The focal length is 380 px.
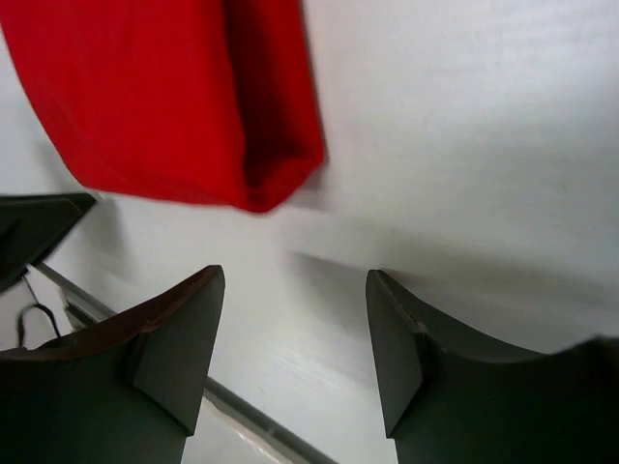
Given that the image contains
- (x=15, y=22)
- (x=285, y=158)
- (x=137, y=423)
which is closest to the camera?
(x=137, y=423)

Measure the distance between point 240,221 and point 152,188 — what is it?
49 mm

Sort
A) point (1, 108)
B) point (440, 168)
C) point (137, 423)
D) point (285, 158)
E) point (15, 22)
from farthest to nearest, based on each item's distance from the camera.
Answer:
point (1, 108) → point (15, 22) → point (285, 158) → point (440, 168) → point (137, 423)

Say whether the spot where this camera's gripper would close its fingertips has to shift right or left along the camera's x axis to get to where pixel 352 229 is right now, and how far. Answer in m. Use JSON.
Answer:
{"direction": "right", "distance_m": 0.023}

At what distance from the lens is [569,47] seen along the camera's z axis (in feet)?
0.279

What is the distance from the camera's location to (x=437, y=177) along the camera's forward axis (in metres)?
0.117

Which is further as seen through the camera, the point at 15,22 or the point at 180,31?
the point at 15,22

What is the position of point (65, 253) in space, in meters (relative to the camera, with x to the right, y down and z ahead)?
(-0.299, 0.020, 0.459)

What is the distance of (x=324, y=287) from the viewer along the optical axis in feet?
0.566

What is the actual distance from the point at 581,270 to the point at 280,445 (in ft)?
0.844

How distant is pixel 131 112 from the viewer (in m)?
0.169

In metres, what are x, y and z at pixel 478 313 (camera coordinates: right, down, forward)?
(0.057, 0.026, 0.127)

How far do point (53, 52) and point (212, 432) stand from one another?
330 millimetres

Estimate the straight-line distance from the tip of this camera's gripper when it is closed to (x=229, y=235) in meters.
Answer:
0.070

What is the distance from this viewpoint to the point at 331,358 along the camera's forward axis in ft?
0.627

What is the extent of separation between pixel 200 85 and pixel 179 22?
0.069 feet

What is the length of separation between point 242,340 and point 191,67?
0.173 m

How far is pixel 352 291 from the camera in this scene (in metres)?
0.162

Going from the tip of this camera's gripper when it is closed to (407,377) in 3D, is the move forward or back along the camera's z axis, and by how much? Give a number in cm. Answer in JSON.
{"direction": "back", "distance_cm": 5.6}

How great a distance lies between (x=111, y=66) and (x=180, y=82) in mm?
57

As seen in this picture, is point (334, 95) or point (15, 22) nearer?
point (334, 95)

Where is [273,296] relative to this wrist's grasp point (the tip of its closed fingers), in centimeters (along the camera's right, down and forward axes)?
(-1.3, 1.5, 5.3)

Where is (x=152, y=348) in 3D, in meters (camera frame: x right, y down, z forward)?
(-0.036, 0.025, 0.086)

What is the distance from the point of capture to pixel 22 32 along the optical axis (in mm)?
227

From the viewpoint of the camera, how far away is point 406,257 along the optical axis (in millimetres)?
137

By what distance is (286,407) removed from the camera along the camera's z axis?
246 millimetres
